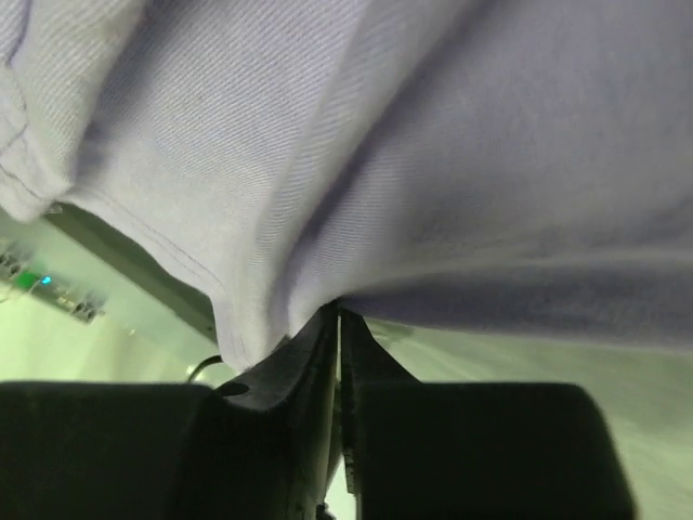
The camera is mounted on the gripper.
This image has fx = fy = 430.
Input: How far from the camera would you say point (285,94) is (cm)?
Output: 7.8 cm.
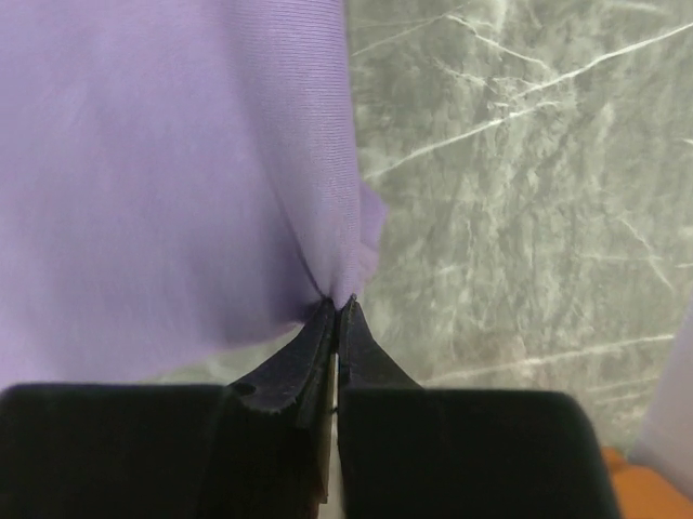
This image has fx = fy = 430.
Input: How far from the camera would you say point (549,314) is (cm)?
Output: 26.2 cm.
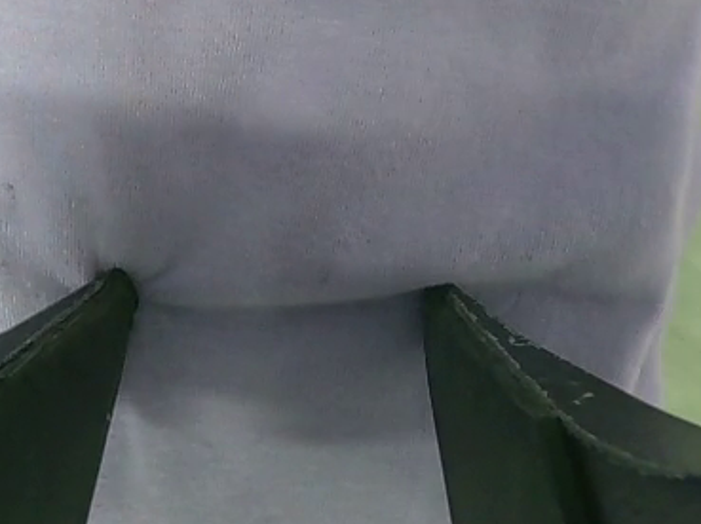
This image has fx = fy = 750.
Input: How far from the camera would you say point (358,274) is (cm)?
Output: 14.5 cm.
